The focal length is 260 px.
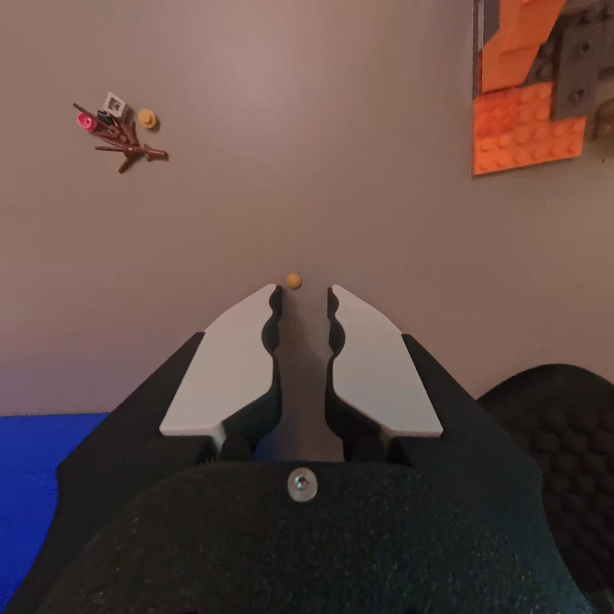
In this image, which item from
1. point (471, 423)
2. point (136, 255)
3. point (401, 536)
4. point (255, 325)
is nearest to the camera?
point (401, 536)

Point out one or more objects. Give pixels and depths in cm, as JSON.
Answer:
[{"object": "pink round stud", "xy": [86, 121], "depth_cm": 12.2}, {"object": "small white square tile", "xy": [115, 104], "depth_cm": 12.0}, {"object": "smooth grey worktop", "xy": [299, 166], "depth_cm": 12.9}, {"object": "blue plastic bin", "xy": [43, 465], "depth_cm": 13.6}]

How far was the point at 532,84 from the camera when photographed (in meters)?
0.12

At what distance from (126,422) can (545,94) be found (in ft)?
0.65

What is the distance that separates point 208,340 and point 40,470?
136 millimetres

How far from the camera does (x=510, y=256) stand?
13.9 cm

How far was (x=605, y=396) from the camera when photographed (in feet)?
0.47

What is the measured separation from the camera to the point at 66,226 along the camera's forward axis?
0.14 metres

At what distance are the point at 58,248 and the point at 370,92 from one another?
181 millimetres

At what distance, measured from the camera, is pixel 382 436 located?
0.06 m

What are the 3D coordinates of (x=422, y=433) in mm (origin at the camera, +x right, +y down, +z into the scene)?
(28, 31, 62)

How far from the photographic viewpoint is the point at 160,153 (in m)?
0.13

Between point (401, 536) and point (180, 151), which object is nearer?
point (401, 536)

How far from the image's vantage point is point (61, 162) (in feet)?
0.43

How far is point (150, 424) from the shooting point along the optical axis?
0.06m

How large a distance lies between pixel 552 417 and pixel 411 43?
0.20 metres

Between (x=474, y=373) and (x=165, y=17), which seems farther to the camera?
(x=474, y=373)

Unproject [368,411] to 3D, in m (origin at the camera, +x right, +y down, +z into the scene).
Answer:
(0.016, 0.027, 0.067)
